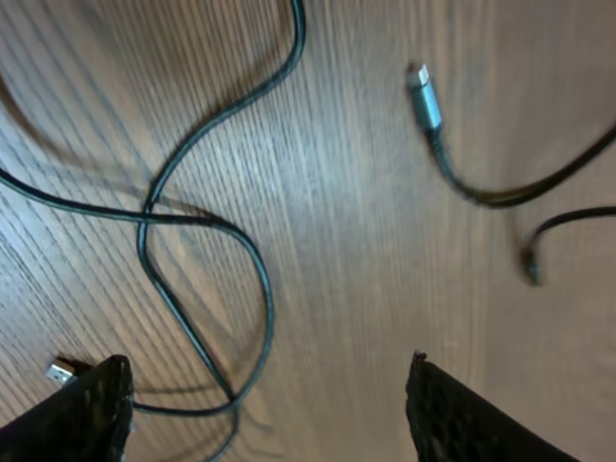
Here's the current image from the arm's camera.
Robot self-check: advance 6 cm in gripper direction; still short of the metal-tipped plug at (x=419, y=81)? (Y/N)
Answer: Y
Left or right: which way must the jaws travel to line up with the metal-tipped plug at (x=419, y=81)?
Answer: Right
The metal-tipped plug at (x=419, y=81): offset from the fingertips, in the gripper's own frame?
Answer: Right by 6.8 cm, up by 5.0 cm and forward by 13.7 cm
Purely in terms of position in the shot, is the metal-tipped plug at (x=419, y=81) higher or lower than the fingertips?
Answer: Higher
